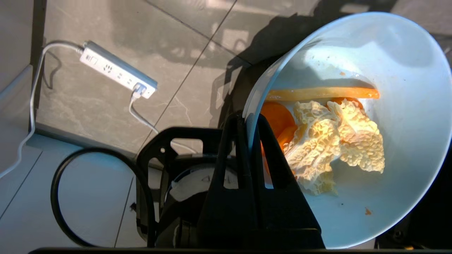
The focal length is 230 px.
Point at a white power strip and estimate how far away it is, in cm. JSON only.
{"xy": [97, 58], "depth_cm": 60.8}
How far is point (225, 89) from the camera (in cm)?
73.5
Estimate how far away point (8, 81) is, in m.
0.475
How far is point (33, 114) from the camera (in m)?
0.638
